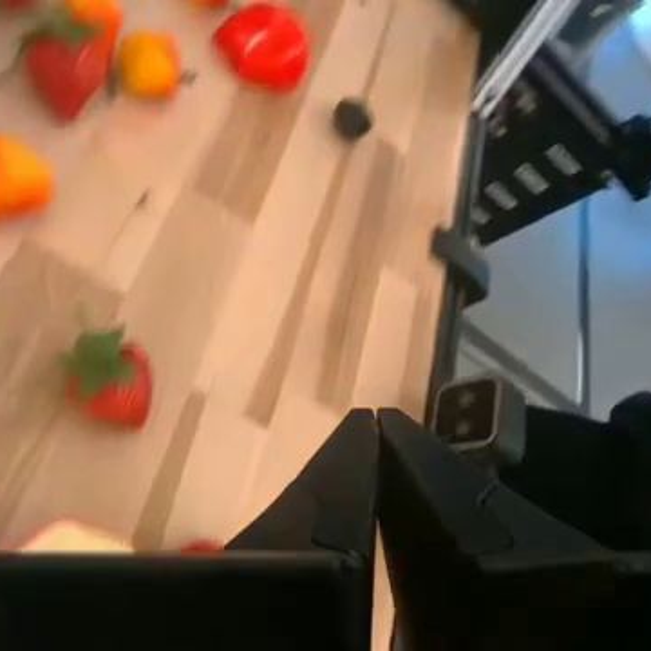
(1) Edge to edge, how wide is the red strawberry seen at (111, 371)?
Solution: 2.8 cm.
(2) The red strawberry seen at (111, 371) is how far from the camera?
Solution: 20.9 cm.
